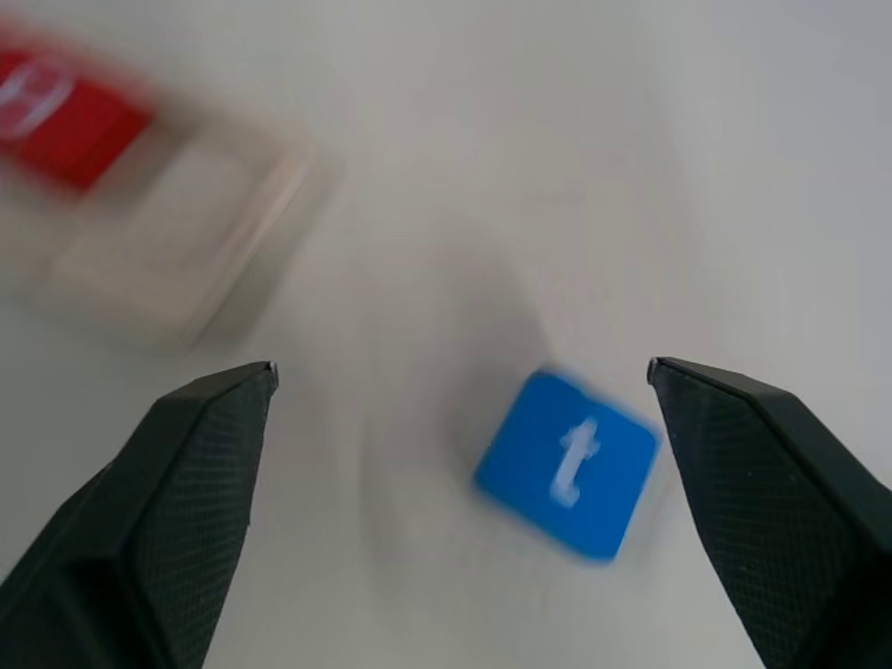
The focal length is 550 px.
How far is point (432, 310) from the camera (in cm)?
14.1
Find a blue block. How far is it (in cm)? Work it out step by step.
Pixel: (567, 460)
Edges: (504, 425), (634, 502)
Apparent size = √((634 - 504)² + (502 - 425)²) = 151 px
True size ≈ 3.2 cm
Depth = focal length × true size / apparent size = 550 × 3.2 / 151 = 11.7 cm
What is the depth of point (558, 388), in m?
0.123
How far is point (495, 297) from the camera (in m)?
0.144
